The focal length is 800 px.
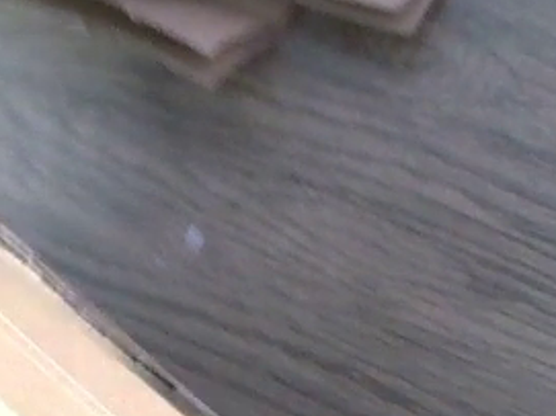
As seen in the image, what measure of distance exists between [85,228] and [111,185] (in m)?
0.02

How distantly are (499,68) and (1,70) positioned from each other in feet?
0.78

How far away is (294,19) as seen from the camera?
365 millimetres

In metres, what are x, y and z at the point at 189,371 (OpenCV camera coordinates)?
(-0.037, 0.069, 0.338)

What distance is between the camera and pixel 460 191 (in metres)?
0.33

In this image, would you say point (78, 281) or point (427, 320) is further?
point (78, 281)

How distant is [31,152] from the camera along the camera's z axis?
1.244 ft

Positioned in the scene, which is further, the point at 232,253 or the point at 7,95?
the point at 7,95

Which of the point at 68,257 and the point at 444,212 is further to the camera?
the point at 68,257

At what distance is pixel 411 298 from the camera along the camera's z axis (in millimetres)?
324

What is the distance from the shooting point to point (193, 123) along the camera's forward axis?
36.4 centimetres

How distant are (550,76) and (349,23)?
90mm

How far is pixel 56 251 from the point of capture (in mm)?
364

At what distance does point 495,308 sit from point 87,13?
20.5 cm

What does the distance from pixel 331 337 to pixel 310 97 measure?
0.346 ft

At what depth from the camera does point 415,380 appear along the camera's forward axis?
1.040ft

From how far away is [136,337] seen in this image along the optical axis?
1.137 ft

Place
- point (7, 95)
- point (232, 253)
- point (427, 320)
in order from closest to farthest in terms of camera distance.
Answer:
point (427, 320), point (232, 253), point (7, 95)

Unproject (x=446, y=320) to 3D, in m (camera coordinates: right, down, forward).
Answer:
(0.067, 0.045, 0.319)

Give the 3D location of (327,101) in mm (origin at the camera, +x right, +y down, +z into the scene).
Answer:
(22, -47, 352)

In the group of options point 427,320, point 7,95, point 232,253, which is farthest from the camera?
point 7,95

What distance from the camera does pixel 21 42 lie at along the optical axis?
0.40m

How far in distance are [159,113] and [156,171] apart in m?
0.03
